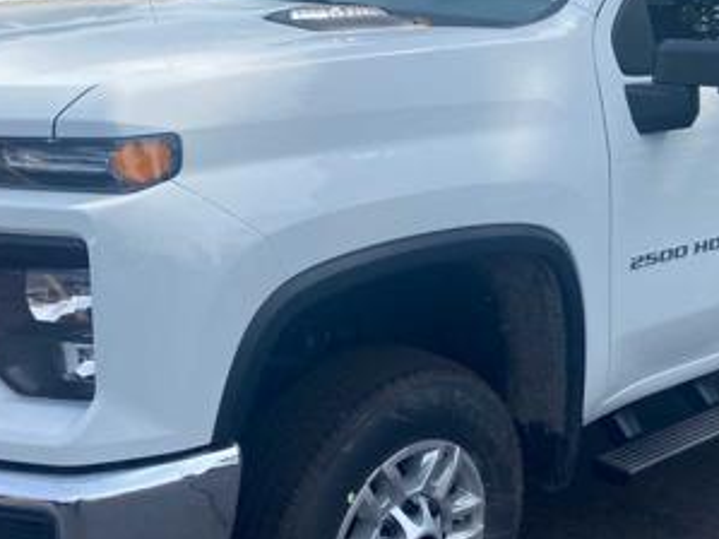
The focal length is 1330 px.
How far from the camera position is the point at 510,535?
3362 mm

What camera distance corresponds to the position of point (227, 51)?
9.22ft

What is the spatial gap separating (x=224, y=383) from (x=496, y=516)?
3.29ft

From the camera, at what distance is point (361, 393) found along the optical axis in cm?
294

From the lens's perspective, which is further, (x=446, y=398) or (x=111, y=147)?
(x=446, y=398)

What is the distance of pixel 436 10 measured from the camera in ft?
11.9

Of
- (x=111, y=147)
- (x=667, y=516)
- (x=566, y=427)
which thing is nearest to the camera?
(x=111, y=147)

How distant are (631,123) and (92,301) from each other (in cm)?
160

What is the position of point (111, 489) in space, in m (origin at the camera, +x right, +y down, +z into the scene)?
(-0.45, 0.40, 2.48)

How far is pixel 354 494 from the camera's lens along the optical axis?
2.92 meters

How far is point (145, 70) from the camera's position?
8.49 feet

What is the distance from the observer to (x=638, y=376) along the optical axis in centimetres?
373

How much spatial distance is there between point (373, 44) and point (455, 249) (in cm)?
50

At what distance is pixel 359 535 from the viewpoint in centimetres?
302

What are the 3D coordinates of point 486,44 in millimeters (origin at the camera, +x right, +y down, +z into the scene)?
(301, -531, 3113)

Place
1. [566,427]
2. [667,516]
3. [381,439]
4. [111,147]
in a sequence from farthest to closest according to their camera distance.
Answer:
[667,516]
[566,427]
[381,439]
[111,147]

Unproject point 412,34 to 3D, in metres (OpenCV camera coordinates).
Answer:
(0.13, -0.56, 3.15)

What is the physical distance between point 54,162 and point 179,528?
0.73 metres

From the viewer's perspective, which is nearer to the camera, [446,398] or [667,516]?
[446,398]

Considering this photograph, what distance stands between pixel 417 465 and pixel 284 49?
1006 millimetres

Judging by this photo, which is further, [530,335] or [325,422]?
[530,335]

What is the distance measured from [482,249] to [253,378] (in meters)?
0.66

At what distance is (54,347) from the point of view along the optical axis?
252 centimetres
